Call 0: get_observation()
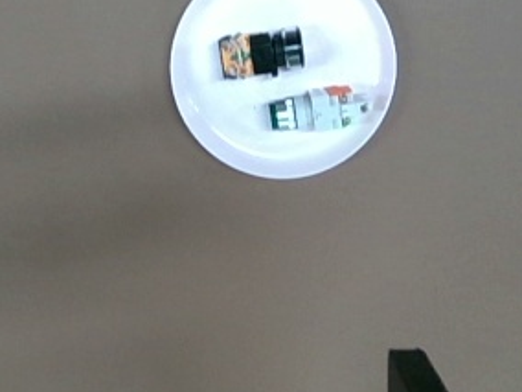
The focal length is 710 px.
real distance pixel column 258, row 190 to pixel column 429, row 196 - 0.15 metres
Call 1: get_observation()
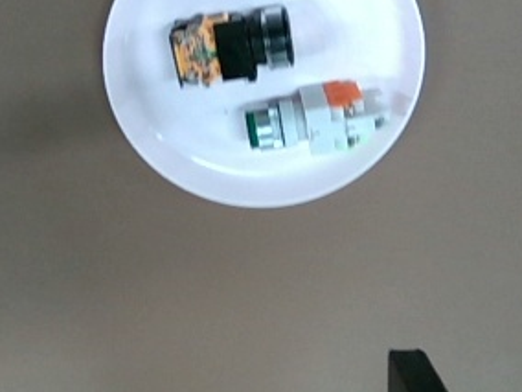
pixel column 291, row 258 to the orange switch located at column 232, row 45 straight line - 0.17 metres
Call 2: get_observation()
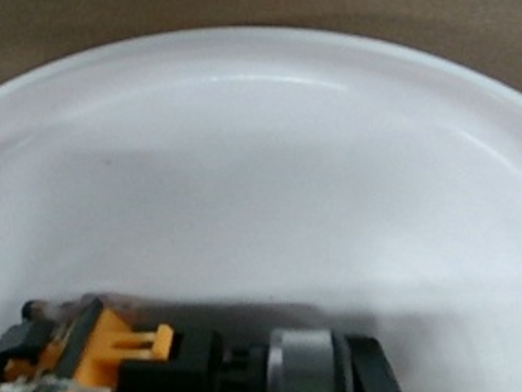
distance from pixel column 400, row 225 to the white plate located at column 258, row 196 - 0.03 metres
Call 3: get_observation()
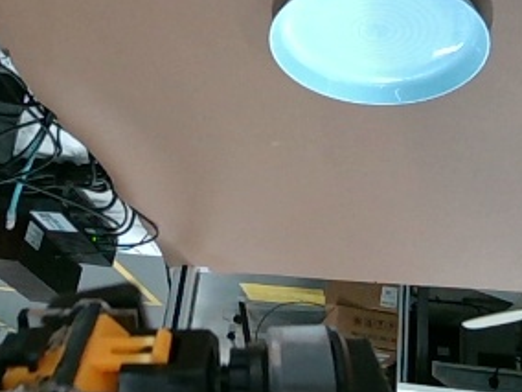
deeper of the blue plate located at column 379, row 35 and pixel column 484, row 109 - pixel column 484, row 109
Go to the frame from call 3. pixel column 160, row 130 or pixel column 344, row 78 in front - pixel column 344, row 78
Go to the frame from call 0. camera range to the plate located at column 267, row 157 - 0.61 metres
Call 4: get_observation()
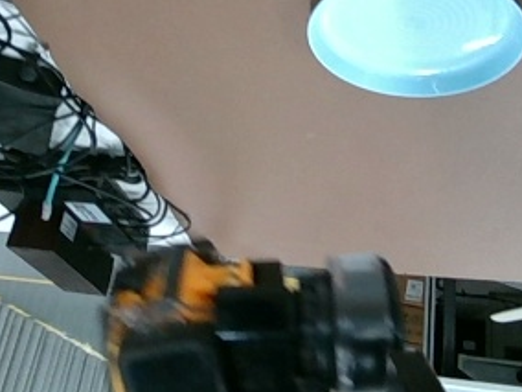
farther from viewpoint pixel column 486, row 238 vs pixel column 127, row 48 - pixel column 486, row 238
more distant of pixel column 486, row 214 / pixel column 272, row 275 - pixel column 486, row 214
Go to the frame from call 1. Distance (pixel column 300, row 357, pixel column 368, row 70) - 0.23 metres
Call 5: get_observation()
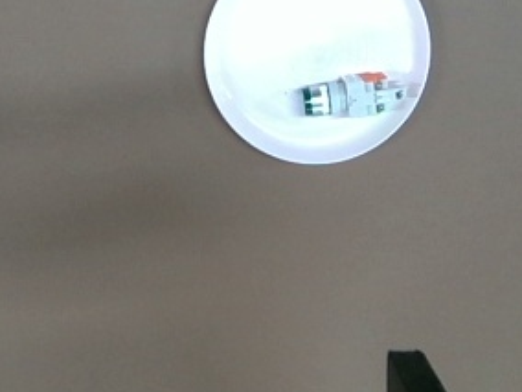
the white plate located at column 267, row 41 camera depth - 0.58 metres
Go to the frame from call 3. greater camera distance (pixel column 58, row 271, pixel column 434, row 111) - pixel column 58, row 271
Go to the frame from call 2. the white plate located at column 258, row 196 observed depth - 0.14 metres
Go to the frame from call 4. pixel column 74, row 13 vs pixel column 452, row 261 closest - pixel column 74, row 13
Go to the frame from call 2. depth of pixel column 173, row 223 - 0.14 metres
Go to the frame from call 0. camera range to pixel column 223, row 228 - 0.63 metres
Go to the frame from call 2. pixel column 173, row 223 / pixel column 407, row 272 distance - 0.05 metres
